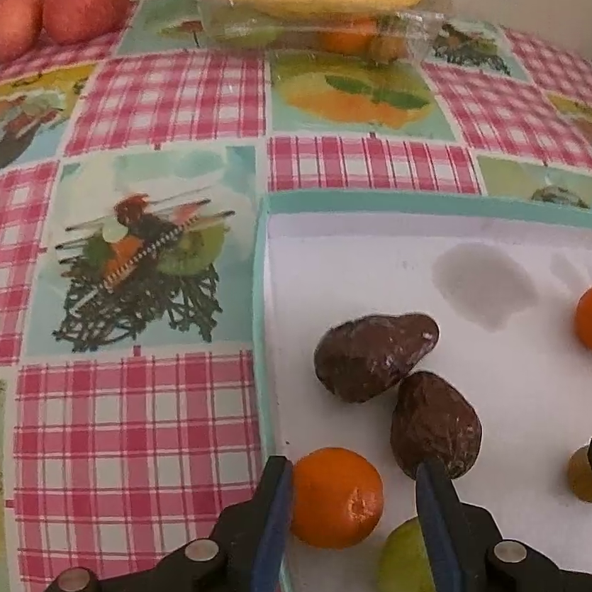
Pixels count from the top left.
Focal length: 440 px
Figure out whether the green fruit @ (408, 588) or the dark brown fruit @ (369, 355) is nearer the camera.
green fruit

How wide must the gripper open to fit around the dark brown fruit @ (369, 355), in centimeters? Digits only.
2.8

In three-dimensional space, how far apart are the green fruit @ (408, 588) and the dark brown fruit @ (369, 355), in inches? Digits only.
3.2

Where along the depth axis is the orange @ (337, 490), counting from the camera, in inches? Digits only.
5.3

